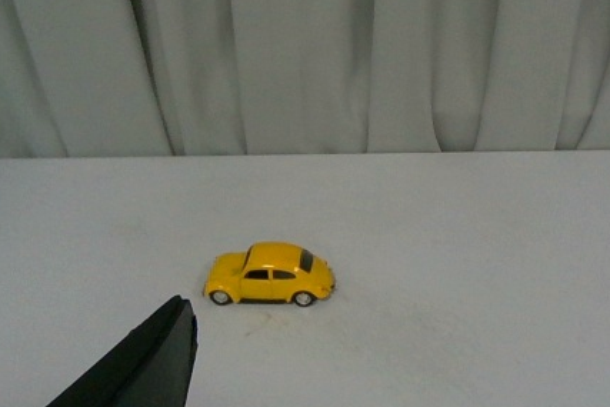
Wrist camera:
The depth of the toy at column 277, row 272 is forty-three centimetres.
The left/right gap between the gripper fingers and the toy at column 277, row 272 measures seven centimetres to the left.
